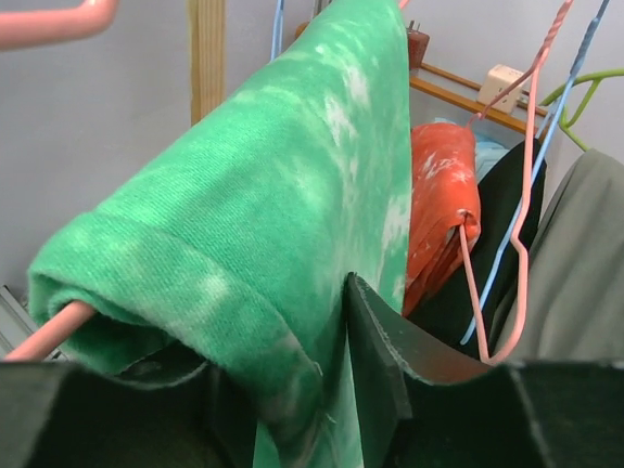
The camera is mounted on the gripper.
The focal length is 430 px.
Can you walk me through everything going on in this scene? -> A black gripper reaches in from the bottom of the view towards a green, tie-dye-looking piece of clothing draped on a pink hanger. Behind it hang more clothes in red, black and grey, along with pink, blue and green hangers. A pale wall with a wooden strip and a white fitting is in the background.
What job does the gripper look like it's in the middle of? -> It seems to be handling a green garment on a hanger, either hanging it up or taking it down.
Looking at this photo, what's the depth of the spot at (281, 213)? -> Depth: 10.3 centimeters.
Between the surface at (296, 306) and the surface at (344, 31), which is further from where the shot was taken? -> Farther: the surface at (344, 31)
Is it the surface at (351, 330) or the surface at (67, 113) that's closer to the camera? -> The surface at (351, 330), it seems.
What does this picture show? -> It shows a close-up of a green garment with pale patches on a pink hanger, with black gripper fingers in front and other hanging clothes behind.
How much distance separates the camera from the surface at (119, 334)? -> Roughly 9.6 centimeters from the viewpoint.
